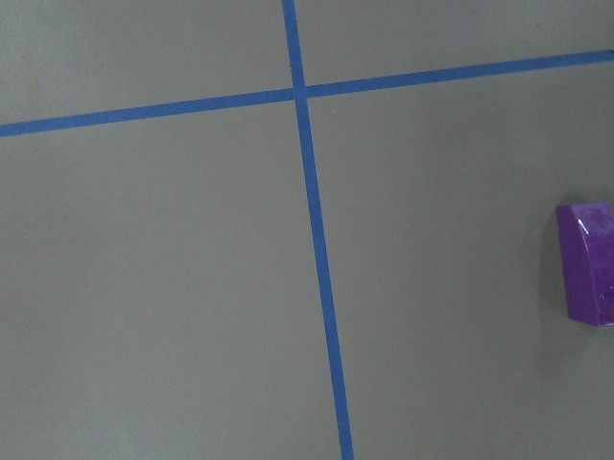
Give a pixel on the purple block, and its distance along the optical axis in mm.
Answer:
(587, 276), 342 mm

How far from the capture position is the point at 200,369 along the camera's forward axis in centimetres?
36.6

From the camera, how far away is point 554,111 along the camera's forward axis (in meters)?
0.373

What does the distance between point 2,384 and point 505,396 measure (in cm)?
41.4

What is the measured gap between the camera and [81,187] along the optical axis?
0.365 metres

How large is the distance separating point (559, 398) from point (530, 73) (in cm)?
27.3

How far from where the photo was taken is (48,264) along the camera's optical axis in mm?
364

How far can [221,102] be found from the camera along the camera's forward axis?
368 mm

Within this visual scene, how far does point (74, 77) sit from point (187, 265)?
0.595ft

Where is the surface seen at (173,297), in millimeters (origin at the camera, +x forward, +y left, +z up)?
(366, 110, -53)

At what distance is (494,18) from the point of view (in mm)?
373

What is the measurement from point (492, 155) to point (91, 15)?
1.154 feet

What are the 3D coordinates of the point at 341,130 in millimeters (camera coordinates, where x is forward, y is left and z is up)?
(370, -28, 84)

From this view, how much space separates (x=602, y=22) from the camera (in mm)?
374

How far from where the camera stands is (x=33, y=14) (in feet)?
1.201
